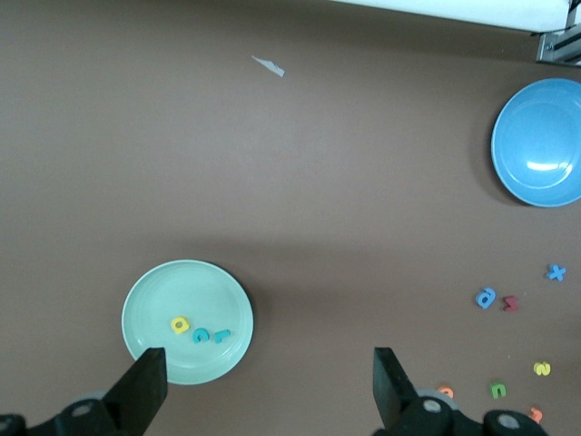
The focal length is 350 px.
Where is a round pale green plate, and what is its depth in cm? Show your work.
Position in the image: (194, 290)
Edge pixels: (135, 284), (242, 356)
Span in pixels = √((242 − 135)² + (356 − 284)²) = 129 px
Actual span ≈ 19.7 cm
Distance = focal length × actual span ÷ span in pixels = 350 × 19.7 ÷ 129 = 53.4 cm
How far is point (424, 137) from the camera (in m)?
0.554
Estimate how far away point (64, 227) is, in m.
0.536
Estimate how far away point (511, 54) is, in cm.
54.9
